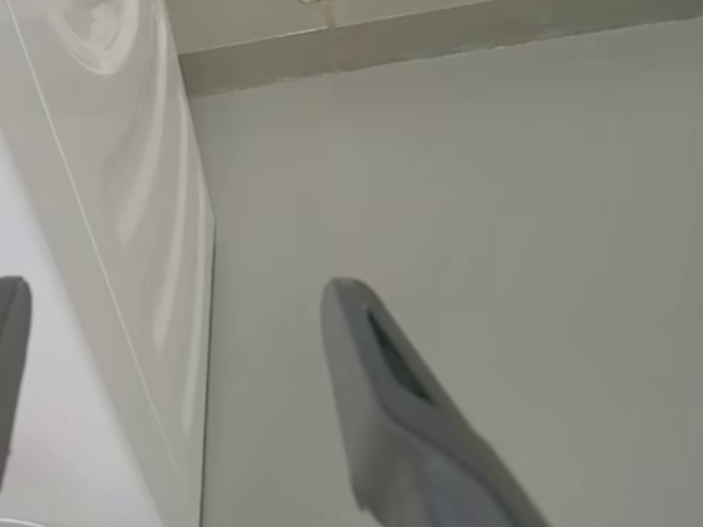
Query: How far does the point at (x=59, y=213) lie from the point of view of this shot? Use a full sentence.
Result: The z-distance from the camera to the point at (x=59, y=213) is 12.8 inches.
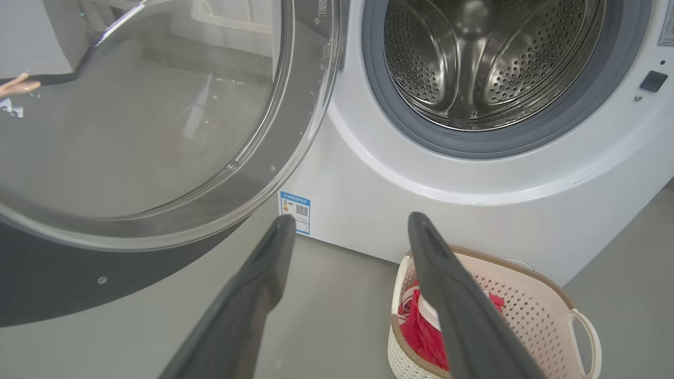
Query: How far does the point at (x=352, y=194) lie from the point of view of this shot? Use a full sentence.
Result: The z-distance from the camera to the point at (x=352, y=194) is 22.3 inches.
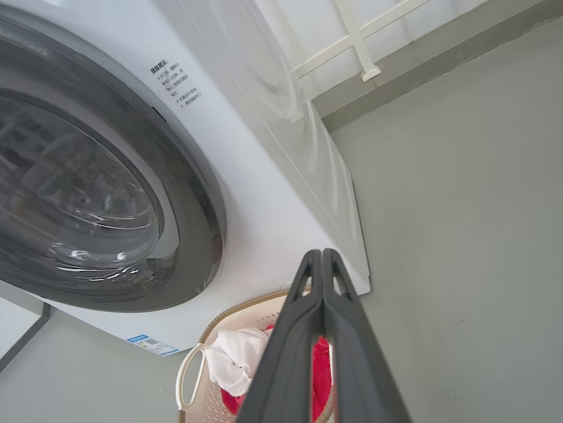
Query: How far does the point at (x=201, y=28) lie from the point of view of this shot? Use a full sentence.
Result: The z-distance from the camera to the point at (x=201, y=28) is 13.3 inches.
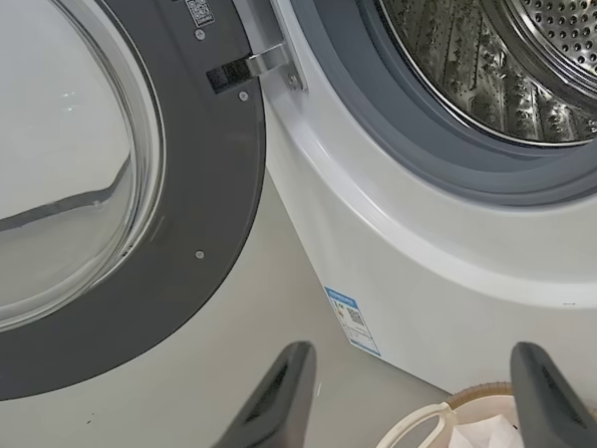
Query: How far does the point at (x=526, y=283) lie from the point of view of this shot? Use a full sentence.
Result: The z-distance from the camera to the point at (x=526, y=283) is 15.2 inches.
